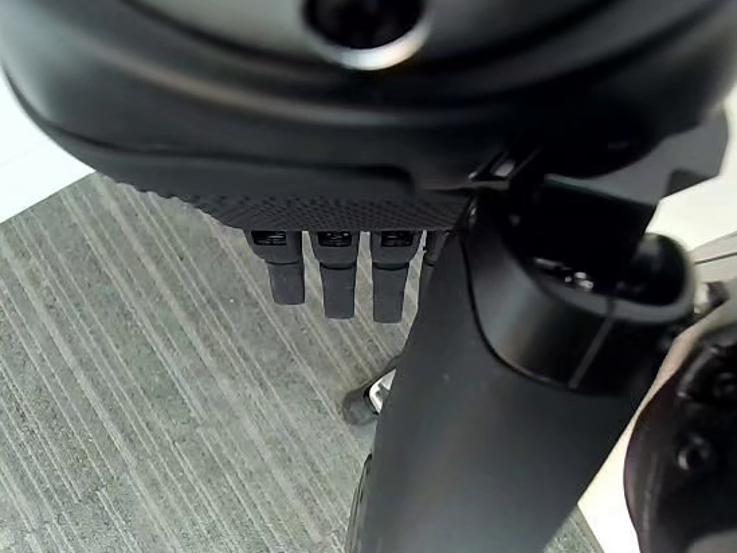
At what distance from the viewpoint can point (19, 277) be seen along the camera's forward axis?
1.967ft

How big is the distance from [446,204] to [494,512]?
0.181ft

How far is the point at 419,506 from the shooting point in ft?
0.25

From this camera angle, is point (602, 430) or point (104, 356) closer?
point (602, 430)

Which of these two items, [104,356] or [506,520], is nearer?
[506,520]

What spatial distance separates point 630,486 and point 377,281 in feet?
0.34

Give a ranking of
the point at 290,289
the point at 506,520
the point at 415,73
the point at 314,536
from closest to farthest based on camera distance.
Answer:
the point at 415,73, the point at 506,520, the point at 290,289, the point at 314,536

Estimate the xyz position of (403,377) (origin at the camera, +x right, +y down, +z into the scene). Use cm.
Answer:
(0.7, 1.9, 7.6)

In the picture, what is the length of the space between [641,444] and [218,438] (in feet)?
1.95

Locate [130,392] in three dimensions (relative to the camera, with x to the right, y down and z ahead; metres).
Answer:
(-0.345, 0.170, 0.587)

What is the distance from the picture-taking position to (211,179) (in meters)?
0.07

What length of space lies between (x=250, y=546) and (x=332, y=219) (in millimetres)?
644

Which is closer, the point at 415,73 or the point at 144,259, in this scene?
the point at 415,73

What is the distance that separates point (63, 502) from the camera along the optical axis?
22.15 inches

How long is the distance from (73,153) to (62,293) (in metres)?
0.67

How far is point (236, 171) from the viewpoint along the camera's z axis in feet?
0.21

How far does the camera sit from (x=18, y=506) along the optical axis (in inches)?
22.02

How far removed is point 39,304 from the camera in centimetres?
59.6

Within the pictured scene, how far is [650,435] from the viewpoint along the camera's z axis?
92 mm

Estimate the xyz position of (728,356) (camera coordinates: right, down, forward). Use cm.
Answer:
(7.3, 1.6, 8.2)

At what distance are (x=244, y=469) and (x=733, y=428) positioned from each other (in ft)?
2.01

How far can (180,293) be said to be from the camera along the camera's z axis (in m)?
0.60

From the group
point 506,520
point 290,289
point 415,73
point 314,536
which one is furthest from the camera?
point 314,536
